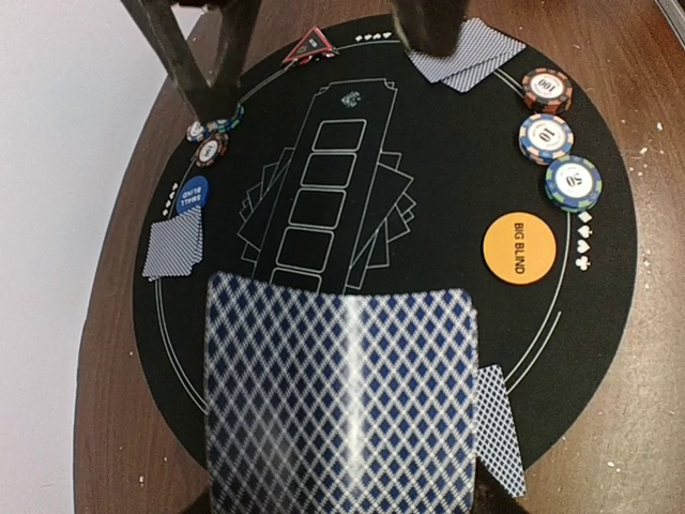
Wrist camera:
the spot at (397,468) z distance from camera: 6.3 centimeters
camera range to the spot at (226,191): 33.8 centimeters
distance camera to the spot at (284,408): 6.3 centimeters
depth to the spot at (160,82): 49.4 centimeters
the spot at (264,271) camera distance: 29.1 centimeters
the spot at (656,183) camera distance: 19.0 centimeters
